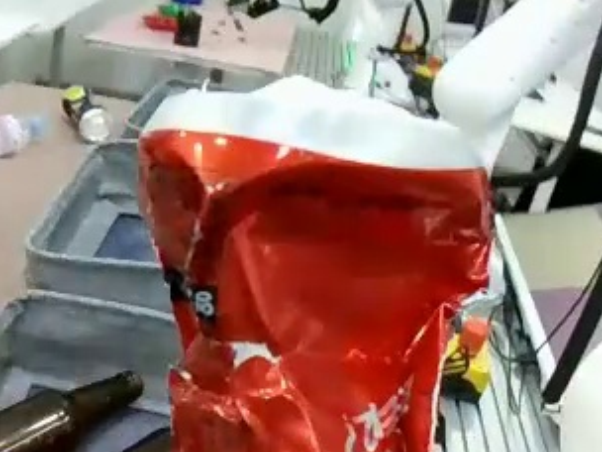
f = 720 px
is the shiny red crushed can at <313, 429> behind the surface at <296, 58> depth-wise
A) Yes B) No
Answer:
B
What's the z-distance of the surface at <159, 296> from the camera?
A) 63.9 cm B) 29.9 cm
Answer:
A
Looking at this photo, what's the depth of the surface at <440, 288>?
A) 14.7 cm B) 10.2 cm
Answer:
B
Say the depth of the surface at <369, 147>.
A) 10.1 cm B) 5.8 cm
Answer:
A
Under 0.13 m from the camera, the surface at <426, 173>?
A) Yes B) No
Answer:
A
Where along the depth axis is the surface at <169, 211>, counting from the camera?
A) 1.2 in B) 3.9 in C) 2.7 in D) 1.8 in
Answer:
B
